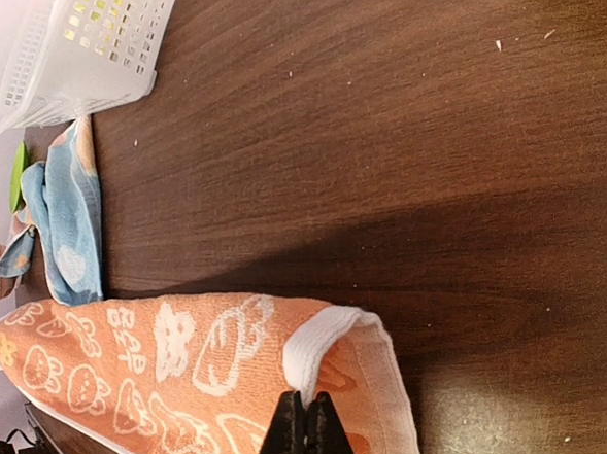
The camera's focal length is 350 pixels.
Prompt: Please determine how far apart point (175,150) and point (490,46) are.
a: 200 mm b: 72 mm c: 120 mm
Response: a: 200 mm

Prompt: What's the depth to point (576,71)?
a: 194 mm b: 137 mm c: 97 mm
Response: c: 97 mm

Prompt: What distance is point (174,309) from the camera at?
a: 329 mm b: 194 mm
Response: b: 194 mm

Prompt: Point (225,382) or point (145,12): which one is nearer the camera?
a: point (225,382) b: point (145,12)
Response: a: point (225,382)

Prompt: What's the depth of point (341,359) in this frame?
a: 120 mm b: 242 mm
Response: a: 120 mm

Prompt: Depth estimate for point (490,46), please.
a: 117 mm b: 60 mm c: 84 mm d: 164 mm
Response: a: 117 mm

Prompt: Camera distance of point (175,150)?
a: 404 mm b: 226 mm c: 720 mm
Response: b: 226 mm

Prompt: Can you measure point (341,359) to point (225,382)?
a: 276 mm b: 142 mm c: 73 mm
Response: c: 73 mm

